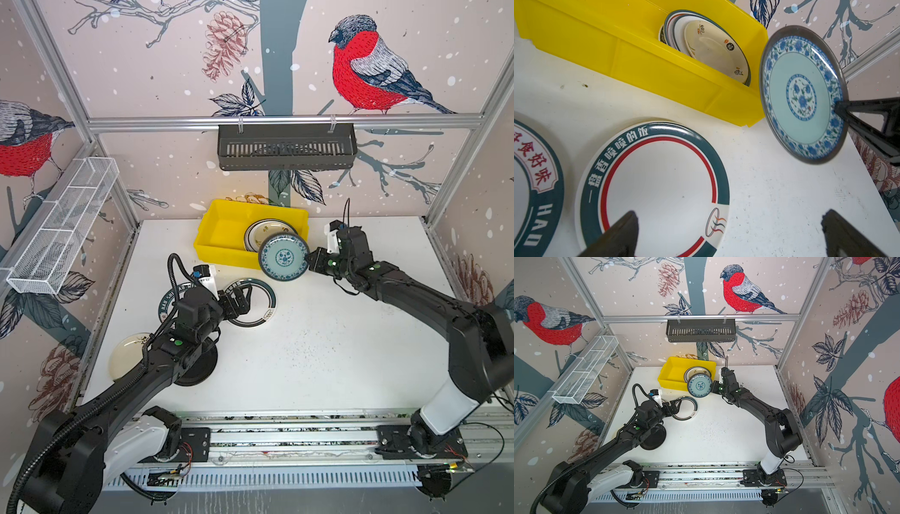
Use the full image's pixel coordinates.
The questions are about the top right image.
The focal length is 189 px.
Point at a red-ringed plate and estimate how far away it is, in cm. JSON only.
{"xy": [653, 194], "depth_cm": 23.2}
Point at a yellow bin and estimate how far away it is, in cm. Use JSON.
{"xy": [579, 21], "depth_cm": 20.8}
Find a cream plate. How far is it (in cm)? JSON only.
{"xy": [712, 47], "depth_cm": 40.3}
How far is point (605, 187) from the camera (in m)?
0.205
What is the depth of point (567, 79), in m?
0.245
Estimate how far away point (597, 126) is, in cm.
23.9
